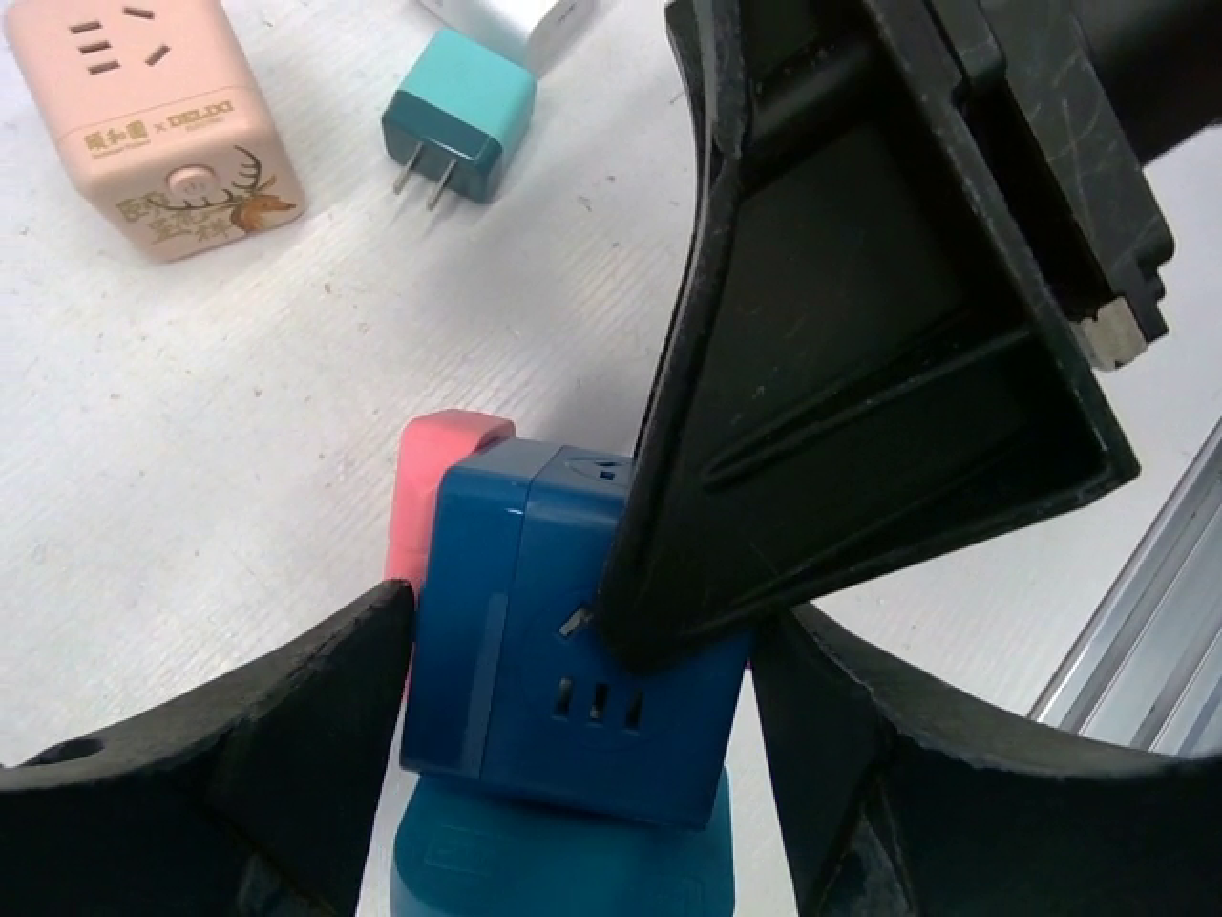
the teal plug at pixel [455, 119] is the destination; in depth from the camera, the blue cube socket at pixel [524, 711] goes farther
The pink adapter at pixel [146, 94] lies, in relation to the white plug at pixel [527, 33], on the left side of it in the image.
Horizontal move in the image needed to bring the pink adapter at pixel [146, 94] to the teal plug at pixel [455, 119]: right.
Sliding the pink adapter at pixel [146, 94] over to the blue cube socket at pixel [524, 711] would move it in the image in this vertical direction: down.
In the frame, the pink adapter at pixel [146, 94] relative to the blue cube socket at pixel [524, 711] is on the left.
